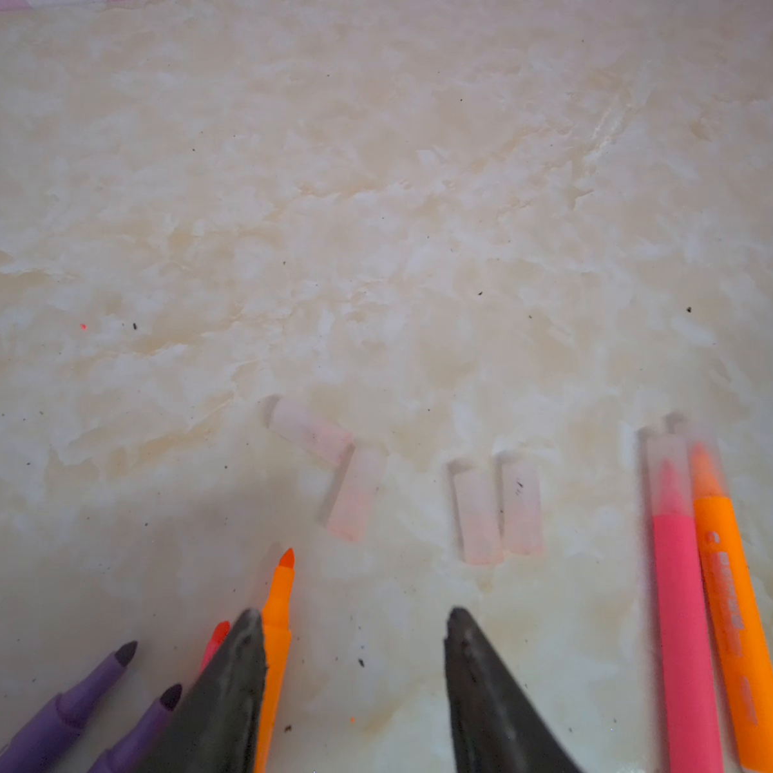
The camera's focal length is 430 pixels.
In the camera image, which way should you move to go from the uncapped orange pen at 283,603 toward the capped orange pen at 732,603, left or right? right
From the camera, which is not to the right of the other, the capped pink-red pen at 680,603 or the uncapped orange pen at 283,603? the uncapped orange pen
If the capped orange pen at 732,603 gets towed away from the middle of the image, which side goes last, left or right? left
